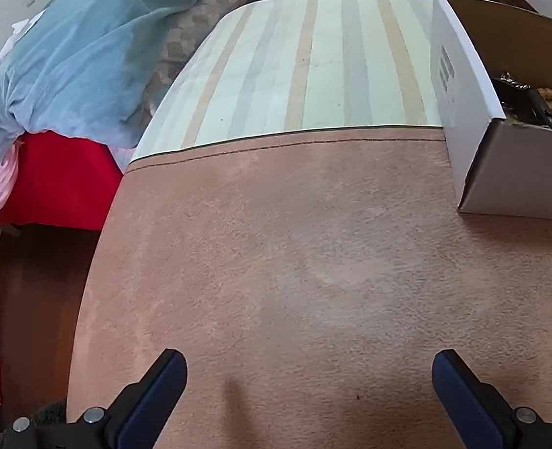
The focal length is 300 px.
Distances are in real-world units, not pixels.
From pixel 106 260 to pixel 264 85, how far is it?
17.9 cm

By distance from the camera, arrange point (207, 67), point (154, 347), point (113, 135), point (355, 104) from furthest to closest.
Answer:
1. point (113, 135)
2. point (207, 67)
3. point (355, 104)
4. point (154, 347)

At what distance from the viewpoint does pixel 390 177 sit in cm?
15.6

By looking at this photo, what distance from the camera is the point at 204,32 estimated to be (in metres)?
0.41

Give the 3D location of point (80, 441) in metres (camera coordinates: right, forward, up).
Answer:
(-0.054, 0.050, -0.053)

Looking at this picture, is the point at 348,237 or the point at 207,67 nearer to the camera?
the point at 348,237

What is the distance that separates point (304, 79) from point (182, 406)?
0.23m

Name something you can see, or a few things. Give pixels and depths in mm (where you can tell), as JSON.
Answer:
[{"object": "blue quilt", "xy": [75, 59]}, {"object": "striped mat", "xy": [320, 68], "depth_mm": 215}, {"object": "pink cloth", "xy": [305, 274], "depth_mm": 147}]

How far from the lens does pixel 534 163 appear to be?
0.273ft

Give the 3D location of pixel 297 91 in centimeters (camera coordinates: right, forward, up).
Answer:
(1.4, 20.9, 9.9)

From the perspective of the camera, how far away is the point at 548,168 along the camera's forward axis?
0.08 meters

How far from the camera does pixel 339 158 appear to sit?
0.17m

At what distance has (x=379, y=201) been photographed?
0.498ft

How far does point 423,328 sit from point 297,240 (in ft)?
0.25

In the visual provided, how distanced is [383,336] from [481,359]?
0.163 feet

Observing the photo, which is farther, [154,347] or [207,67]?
[207,67]

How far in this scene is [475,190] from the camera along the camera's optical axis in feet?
0.37

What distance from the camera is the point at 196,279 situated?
0.544 ft
